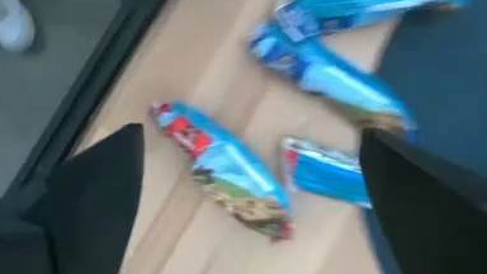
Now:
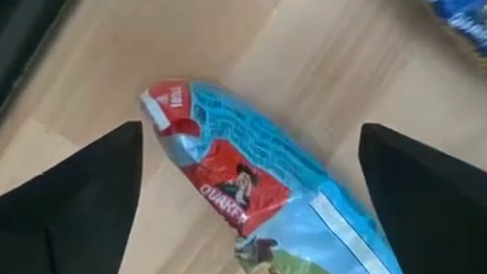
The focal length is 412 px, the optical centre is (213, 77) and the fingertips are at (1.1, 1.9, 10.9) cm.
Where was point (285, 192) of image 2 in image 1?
[214, 140]
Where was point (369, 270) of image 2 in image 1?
[257, 182]
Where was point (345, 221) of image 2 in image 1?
[244, 160]
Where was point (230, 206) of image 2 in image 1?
[189, 145]
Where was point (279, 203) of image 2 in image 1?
[211, 144]
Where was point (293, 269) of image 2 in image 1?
[223, 185]
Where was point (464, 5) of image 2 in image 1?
[273, 57]
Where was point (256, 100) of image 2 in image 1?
[204, 109]
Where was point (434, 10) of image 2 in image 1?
[263, 61]
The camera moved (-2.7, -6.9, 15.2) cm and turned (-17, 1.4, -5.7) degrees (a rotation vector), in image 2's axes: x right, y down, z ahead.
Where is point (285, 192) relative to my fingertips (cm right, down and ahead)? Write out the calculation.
In image 1: (214, 140)
Lens distortion: small
Corrected for the turn = (214, 140) rotated by (17, -1.4, 5.7) degrees = (204, 16)
Parallax in y = 16 - 192 = -176 px
Pixels from centre = 16 - 77 = -61 px
Depth = (focal length * move down - pixels from centre * move ahead) / parallax = (412 * (-6.9) - (-61) * 15.2) / (-176) = (-2842.8 - (-927.2)) / (-176) = -1915.6 / (-176) = 10.9 cm
Right of the camera = (x - centre x) * depth / focal length = (285 - 213) * 10.9 / 412 = 1.9 cm
Down from the camera = (y - centre y) * depth / focal length = (192 - 77) * 10.9 / 412 = 3.0 cm
Offset = (right, down, depth) - fingertips = (1.9, 3.0, 10.9) - (1.1, 1.9, 10.9) = (0.8, 1.1, 0.0) cm
Would closing now pinch that exact spot? maybe
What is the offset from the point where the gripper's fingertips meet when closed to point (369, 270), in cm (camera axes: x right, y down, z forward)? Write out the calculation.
In image 1: (257, 182)
Lens distortion: small
Corrected for the turn = (257, 182) rotated by (17, -1.4, 5.7) degrees = (241, 61)
Parallax in y = 61 - 270 = -209 px
Pixels from centre = 61 - 77 = -16 px
Depth = (focal length * move down - pixels from centre * move ahead) / parallax = (412 * (-6.9) - (-16) * 15.2) / (-209) = (-2842.8 - (-243.2)) / (-209) = -2599.6 / (-209) = 12.4 cm
Right of the camera = (x - centre x) * depth / focal length = (369 - 213) * 12.4 / 412 = 4.7 cm
Down from the camera = (y - centre y) * depth / focal length = (270 - 77) * 12.4 / 412 = 5.8 cm
Offset = (right, down, depth) - fingertips = (4.7, 5.8, 12.4) - (1.1, 1.9, 10.9) = (3.6, 3.9, 1.5) cm
Would closing now pinch that exact spot? no
